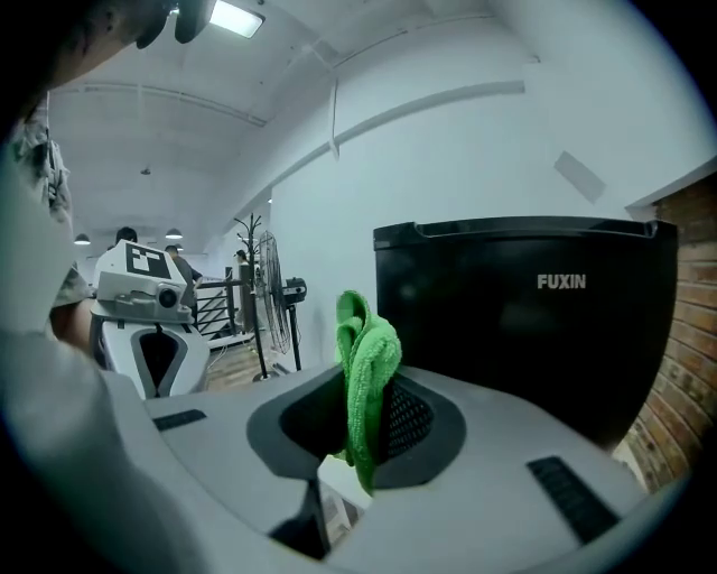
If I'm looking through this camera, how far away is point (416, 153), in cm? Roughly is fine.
Maybe 76 centimetres.

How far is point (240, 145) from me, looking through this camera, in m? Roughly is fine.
The depth is 2.25 metres.

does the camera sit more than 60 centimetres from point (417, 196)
yes

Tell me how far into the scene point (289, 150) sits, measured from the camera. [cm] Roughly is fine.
Estimated at 136 centimetres.

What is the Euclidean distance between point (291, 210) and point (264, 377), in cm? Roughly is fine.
About 170 centimetres.

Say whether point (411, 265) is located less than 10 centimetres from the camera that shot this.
no

